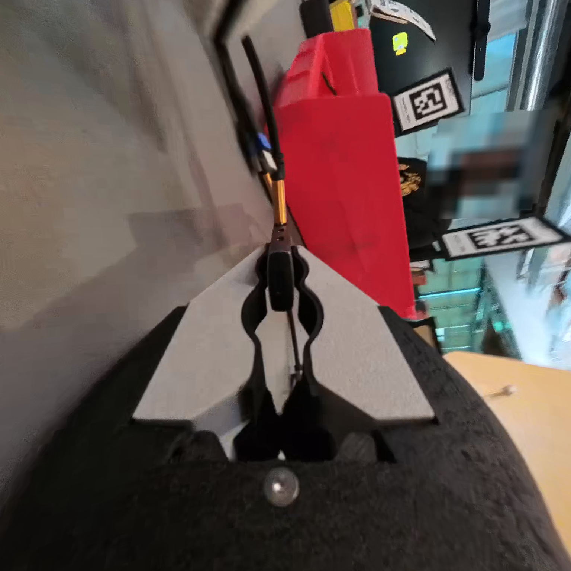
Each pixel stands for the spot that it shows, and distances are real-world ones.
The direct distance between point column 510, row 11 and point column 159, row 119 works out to 5479mm.
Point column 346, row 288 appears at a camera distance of 104mm.
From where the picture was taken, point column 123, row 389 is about 70mm away.
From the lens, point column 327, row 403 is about 69mm away.
